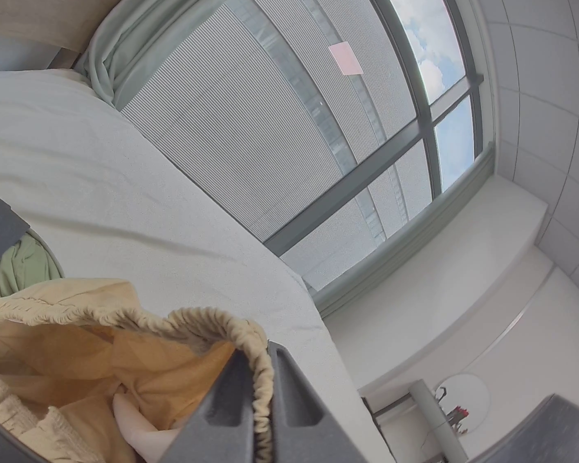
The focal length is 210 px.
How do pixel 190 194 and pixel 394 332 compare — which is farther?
pixel 394 332

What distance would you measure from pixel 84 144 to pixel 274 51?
3.309 ft

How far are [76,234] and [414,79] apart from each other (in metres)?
2.01

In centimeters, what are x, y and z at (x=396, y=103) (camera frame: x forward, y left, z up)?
(138.3, -82.6, 94.2)

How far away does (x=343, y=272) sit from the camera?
199.4 centimetres

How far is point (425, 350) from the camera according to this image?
174.8 centimetres

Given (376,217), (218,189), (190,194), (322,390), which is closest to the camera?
(322,390)

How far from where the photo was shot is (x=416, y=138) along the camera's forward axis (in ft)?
4.76

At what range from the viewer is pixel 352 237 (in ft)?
5.87

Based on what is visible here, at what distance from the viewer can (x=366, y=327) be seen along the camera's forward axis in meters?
1.95

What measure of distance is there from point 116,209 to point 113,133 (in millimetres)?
414

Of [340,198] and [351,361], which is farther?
[351,361]

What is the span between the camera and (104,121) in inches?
21.03

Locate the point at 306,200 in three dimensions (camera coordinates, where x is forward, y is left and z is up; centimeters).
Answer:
(156.0, -12.8, 22.4)

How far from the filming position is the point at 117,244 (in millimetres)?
329

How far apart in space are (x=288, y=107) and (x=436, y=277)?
1996 millimetres

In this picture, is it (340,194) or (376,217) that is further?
(376,217)

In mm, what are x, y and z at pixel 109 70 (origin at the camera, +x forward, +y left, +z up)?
(552, 716, 687)

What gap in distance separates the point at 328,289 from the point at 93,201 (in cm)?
190.2

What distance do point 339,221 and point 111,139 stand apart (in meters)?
1.49

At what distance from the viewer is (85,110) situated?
44.9 centimetres

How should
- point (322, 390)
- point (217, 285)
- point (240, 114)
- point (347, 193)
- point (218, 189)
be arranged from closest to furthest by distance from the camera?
point (217, 285), point (322, 390), point (240, 114), point (218, 189), point (347, 193)

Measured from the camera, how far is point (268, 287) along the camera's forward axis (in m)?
0.95
